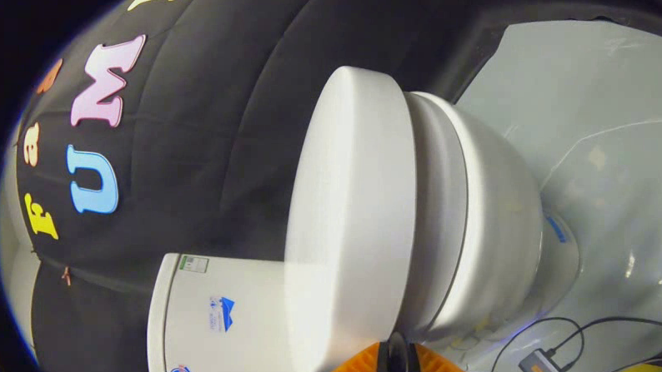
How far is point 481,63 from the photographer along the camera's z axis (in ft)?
2.280

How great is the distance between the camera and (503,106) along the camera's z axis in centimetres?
56.7

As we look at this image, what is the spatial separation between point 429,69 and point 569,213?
632 millimetres

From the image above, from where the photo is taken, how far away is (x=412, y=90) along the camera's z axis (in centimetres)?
78.2

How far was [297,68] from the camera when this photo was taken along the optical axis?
27.00 inches

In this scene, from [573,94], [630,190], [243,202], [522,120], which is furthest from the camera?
[243,202]

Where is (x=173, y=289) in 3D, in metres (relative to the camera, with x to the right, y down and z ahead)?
(-0.319, 0.199, 0.430)

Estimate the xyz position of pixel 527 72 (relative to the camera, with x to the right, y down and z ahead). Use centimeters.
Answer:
(45.0, -36.5, 50.3)

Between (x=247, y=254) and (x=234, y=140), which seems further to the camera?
(x=247, y=254)

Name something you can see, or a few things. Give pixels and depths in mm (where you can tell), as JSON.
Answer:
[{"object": "tank", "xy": [223, 332], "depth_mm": 386}, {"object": "glossy grey floor", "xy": [633, 134]}]

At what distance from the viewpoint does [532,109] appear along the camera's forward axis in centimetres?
47.5

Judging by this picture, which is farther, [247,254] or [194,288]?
[247,254]

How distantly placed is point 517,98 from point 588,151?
260 millimetres

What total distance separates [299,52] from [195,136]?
0.395m

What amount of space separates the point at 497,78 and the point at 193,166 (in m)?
0.931

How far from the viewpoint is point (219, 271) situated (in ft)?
1.644

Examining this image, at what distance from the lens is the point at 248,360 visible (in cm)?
35.0

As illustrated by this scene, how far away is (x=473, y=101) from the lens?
685 mm
